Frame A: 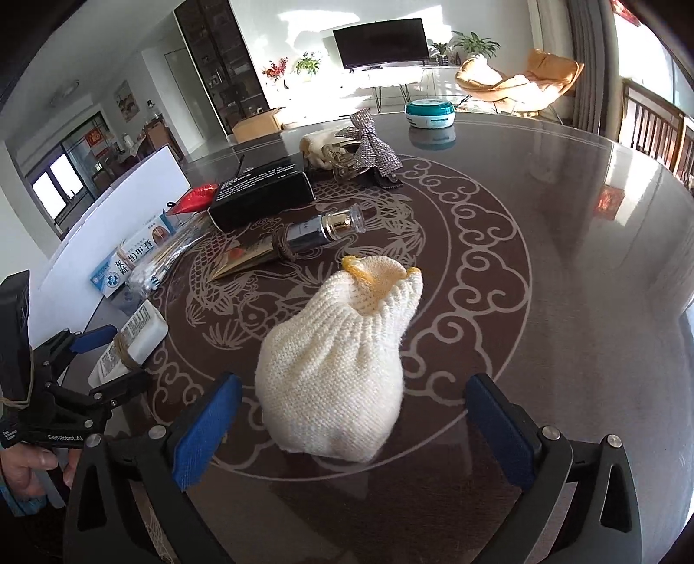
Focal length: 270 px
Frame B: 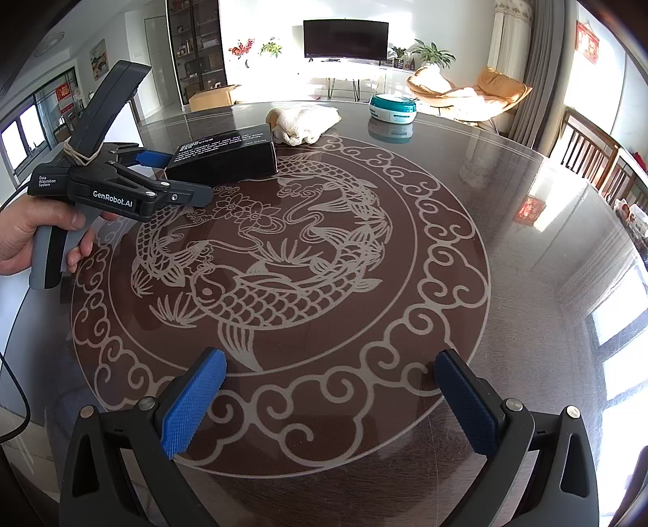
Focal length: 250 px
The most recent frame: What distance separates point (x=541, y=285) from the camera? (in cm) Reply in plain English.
From the look of it, point (x=541, y=285) is 13.9 centimetres from the camera.
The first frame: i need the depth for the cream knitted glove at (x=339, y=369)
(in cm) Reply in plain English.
From the lens, the cream knitted glove at (x=339, y=369) is about 8.9 centimetres away.
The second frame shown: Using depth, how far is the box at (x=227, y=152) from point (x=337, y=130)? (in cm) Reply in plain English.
The estimated distance from point (x=337, y=130) to the box at (x=227, y=152) is 16.2 centimetres.
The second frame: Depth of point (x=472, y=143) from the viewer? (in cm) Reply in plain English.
The estimated depth of point (x=472, y=143) from the camera is 28.6 centimetres.
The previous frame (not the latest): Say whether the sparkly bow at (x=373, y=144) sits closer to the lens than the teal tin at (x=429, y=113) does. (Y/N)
Y.
